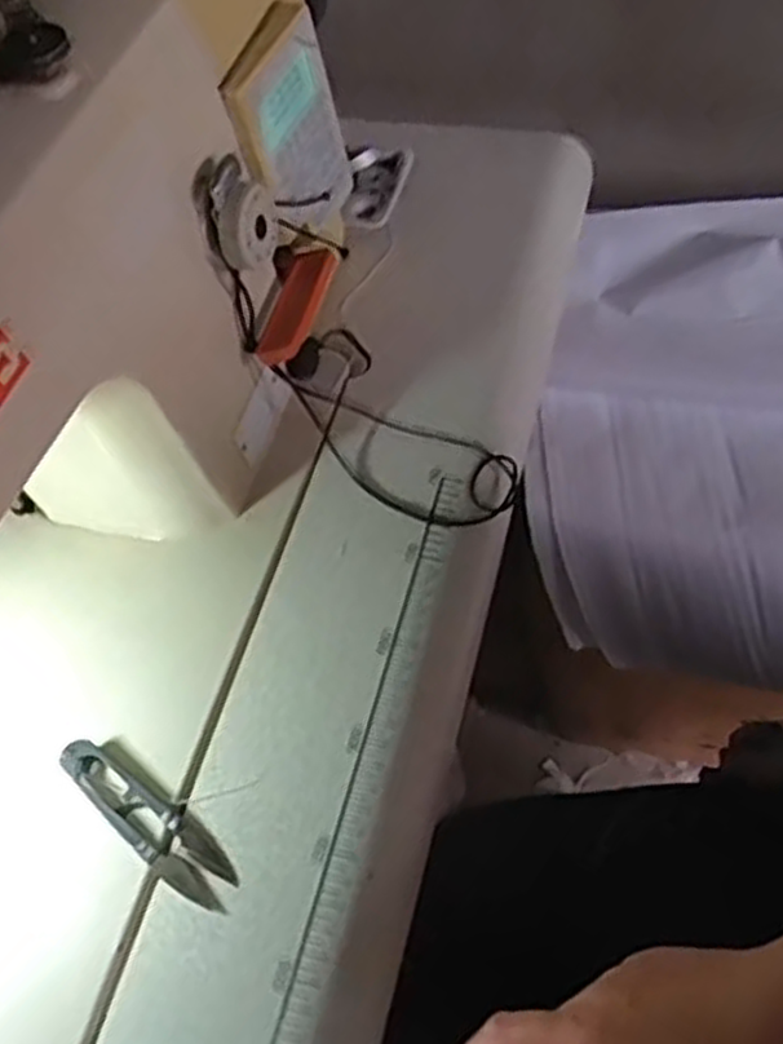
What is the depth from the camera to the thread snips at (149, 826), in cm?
41.6
